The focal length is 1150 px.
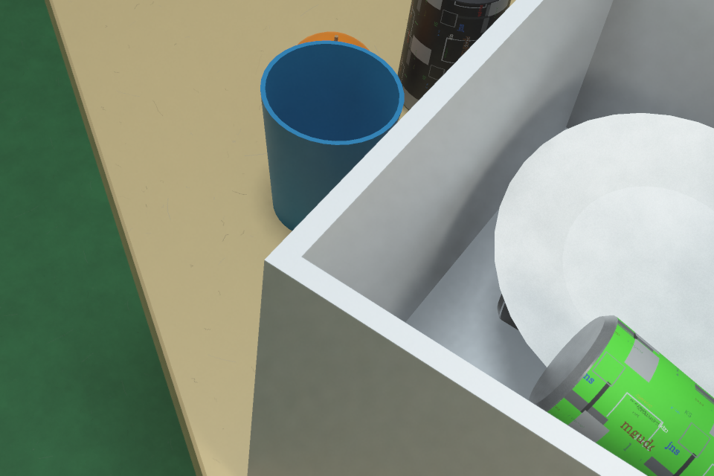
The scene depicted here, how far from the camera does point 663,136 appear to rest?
703 mm

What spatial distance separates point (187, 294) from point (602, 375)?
29.0 cm

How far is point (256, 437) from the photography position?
23.72 inches

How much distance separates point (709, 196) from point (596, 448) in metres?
0.298

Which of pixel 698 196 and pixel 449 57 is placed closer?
pixel 698 196

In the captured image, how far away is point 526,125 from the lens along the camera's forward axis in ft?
2.396

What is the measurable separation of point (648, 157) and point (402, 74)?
20.7 centimetres

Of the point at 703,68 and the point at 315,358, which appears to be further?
the point at 703,68

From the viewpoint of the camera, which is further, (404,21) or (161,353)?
(404,21)

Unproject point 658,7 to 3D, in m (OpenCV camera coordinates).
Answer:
(0.193, -0.147, 0.740)

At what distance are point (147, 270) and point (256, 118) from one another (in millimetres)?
152

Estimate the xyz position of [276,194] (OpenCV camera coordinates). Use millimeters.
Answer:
(-53, -28, 753)

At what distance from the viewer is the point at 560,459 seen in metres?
0.447

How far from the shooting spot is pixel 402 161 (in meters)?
0.539

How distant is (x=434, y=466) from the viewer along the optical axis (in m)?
0.510

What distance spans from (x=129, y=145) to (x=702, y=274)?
1.281ft

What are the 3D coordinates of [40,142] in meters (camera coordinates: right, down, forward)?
(-0.552, -0.167, 2.016)

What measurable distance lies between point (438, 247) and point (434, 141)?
0.467 feet

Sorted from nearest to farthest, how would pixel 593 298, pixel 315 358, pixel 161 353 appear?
1. pixel 315 358
2. pixel 593 298
3. pixel 161 353

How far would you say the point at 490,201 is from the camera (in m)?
0.761

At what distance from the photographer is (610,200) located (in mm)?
692

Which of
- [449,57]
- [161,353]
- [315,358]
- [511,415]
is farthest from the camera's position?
[449,57]

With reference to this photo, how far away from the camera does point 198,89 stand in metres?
0.839
